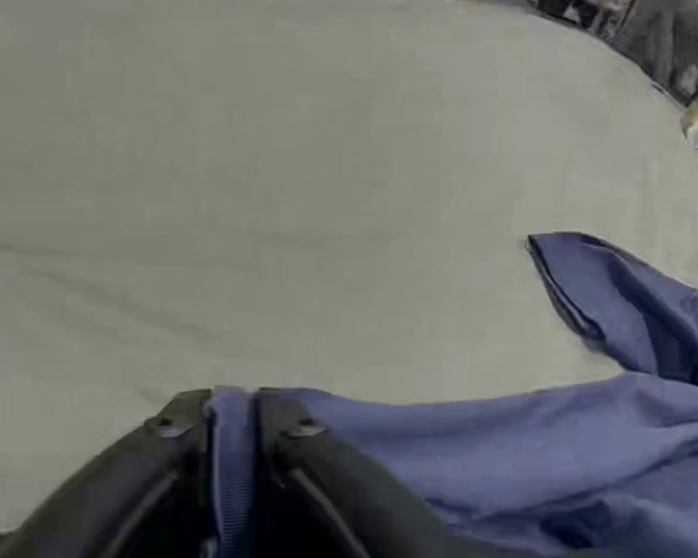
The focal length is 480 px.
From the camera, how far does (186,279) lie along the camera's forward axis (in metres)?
0.256

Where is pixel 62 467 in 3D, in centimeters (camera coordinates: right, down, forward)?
(-11.4, 8.6, 17.4)

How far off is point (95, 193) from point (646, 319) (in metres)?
0.404

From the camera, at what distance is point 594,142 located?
1.824 ft

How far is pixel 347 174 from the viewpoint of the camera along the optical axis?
360 millimetres

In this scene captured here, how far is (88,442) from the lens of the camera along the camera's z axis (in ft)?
0.606

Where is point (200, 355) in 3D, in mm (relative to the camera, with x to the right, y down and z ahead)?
(-71, 39, 232)

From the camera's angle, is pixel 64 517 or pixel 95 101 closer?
pixel 64 517

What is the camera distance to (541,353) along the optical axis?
0.306 metres

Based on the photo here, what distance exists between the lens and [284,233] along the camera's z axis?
0.989 feet

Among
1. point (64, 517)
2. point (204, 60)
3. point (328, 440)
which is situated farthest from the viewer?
point (204, 60)

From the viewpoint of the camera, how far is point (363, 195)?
35.1cm

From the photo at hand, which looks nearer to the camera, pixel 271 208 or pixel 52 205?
pixel 52 205

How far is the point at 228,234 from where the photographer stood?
28.7 centimetres

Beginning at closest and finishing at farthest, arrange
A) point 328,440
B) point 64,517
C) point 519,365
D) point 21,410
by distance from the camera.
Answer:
point 64,517
point 328,440
point 21,410
point 519,365

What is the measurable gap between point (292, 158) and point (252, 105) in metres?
0.076

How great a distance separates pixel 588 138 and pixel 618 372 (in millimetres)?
351

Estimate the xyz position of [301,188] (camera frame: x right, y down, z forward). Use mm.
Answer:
(-33, -63, 334)

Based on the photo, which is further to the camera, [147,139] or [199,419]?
[147,139]

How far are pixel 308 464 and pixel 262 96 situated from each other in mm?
376

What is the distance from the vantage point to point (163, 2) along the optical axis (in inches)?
19.43

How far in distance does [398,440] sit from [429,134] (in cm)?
33.5
